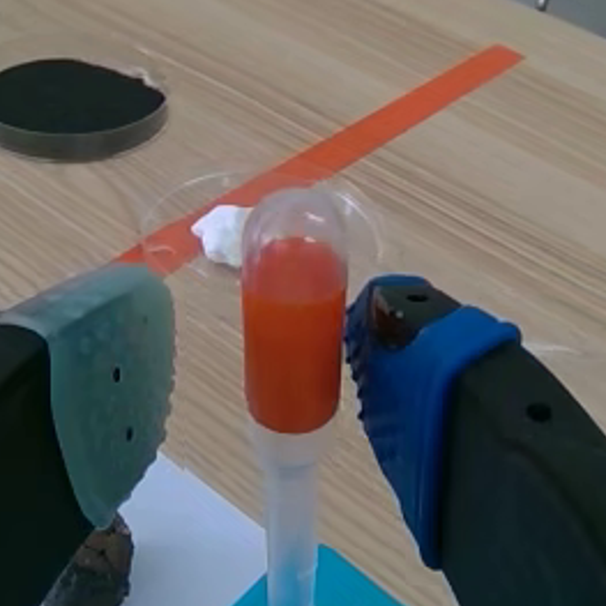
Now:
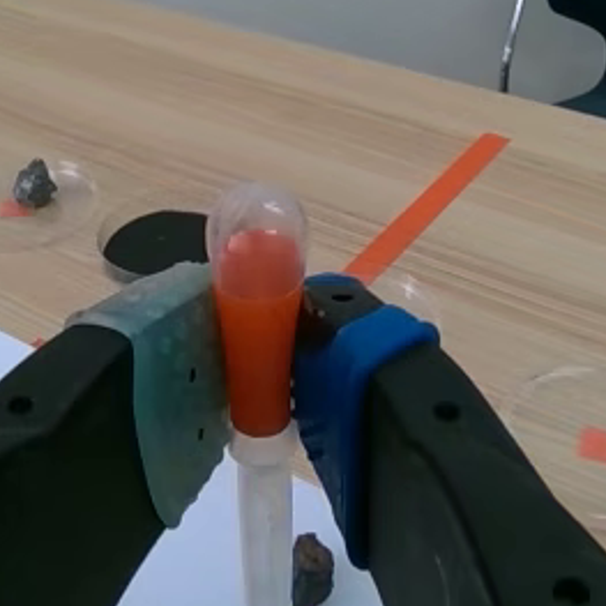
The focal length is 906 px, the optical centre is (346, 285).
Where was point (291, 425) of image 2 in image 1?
on the gripper
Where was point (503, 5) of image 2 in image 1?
out of view
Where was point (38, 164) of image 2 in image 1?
out of view
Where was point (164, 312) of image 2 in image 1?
on the gripper
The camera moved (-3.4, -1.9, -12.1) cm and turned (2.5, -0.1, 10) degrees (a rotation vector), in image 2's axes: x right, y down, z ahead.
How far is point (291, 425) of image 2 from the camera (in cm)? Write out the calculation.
Same point in image 1: it moves with the camera, so can't triangulate
Depth by eye ≈ 11.9 cm
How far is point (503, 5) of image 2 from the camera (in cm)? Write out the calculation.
Same point in image 1: out of view, so can't triangulate
Depth by eye ≈ 138.4 cm
